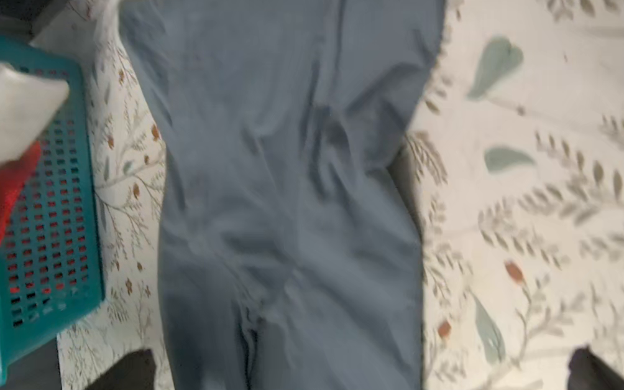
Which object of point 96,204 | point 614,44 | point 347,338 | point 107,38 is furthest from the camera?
point 96,204

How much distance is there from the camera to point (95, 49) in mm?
494

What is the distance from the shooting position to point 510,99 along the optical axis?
17.4 cm

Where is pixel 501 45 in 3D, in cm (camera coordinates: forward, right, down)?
(17.2, 8.5, -6.3)

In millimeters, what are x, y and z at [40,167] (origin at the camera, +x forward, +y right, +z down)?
(492, -288, -33)

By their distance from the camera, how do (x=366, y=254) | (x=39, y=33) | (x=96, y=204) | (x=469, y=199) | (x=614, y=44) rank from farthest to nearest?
1. (x=39, y=33)
2. (x=96, y=204)
3. (x=366, y=254)
4. (x=469, y=199)
5. (x=614, y=44)

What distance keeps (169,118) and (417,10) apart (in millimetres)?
246

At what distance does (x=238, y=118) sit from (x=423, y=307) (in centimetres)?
17.4

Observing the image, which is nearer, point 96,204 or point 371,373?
point 371,373

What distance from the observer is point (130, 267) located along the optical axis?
0.492m

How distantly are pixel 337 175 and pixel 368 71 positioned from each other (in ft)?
0.187

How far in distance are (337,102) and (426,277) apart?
10.5 centimetres

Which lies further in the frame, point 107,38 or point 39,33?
point 39,33

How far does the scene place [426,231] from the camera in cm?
21.9

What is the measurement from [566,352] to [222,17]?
0.927ft

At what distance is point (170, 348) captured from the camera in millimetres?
401

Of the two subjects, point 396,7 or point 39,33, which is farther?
point 39,33

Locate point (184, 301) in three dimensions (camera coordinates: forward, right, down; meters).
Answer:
(0.387, -0.105, 0.081)

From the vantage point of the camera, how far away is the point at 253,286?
0.330 metres

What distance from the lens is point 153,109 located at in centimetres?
37.8

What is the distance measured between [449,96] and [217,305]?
25.5 cm

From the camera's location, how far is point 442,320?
8.66 inches

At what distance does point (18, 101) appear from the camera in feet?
1.372
